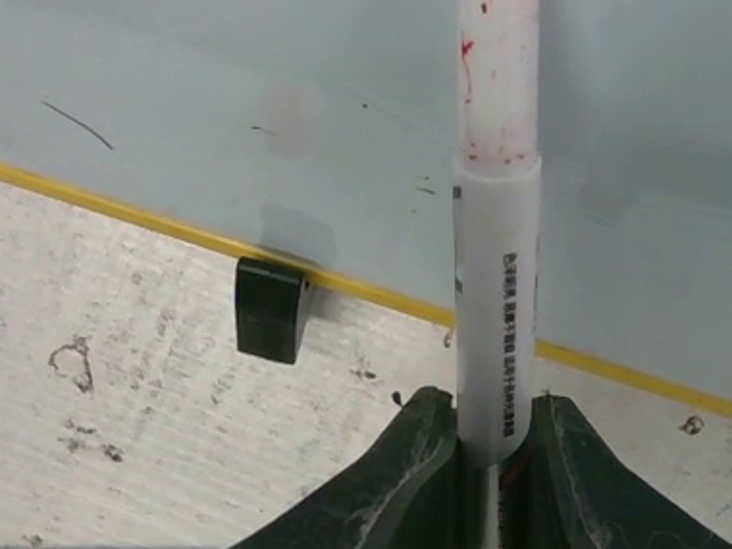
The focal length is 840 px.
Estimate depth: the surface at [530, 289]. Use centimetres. 10.3 centimetres
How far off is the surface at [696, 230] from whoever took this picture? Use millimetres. 117 millimetres
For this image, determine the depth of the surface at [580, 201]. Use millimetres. 118 millimetres
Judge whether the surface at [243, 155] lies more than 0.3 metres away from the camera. no
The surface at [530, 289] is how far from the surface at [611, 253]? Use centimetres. 3.2 centimetres
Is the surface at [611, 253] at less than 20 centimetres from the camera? yes
